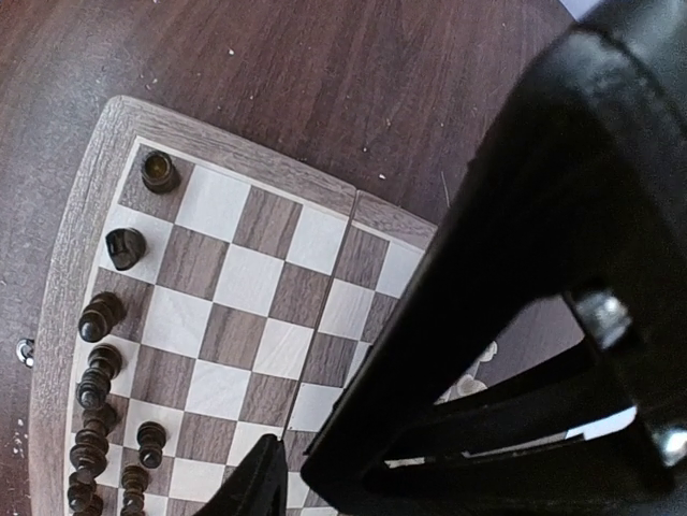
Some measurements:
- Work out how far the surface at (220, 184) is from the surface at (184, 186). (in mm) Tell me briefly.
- Straight-line distance, the surface at (220, 184) to the surface at (184, 186): 18 mm.
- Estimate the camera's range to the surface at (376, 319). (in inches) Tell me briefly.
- The distance from the camera to the surface at (376, 319) is 8.4 in.
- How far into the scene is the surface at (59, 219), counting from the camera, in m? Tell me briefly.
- The distance from the camera to the surface at (59, 219) is 0.151 m.
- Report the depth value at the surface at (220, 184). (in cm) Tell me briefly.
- From the lens, the surface at (220, 184) is about 16.8 cm away.
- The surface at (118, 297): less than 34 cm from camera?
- yep
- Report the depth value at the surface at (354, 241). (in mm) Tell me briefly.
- From the lens, the surface at (354, 241) is about 204 mm away.
